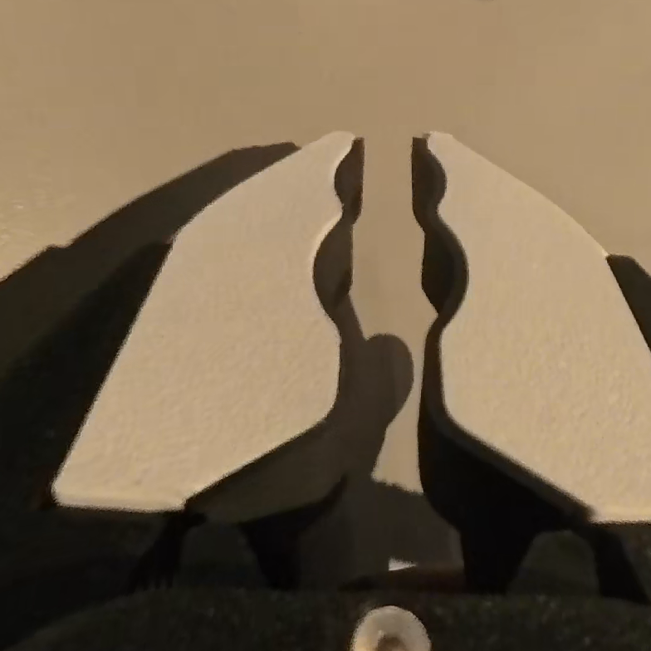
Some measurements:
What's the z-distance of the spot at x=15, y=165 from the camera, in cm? I'd say 12.0 centimeters.
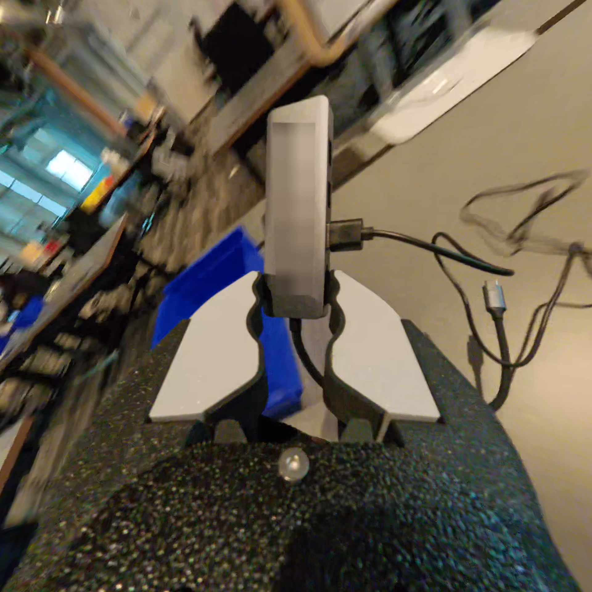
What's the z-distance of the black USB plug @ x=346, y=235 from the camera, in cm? I'd say 12.0 centimeters.
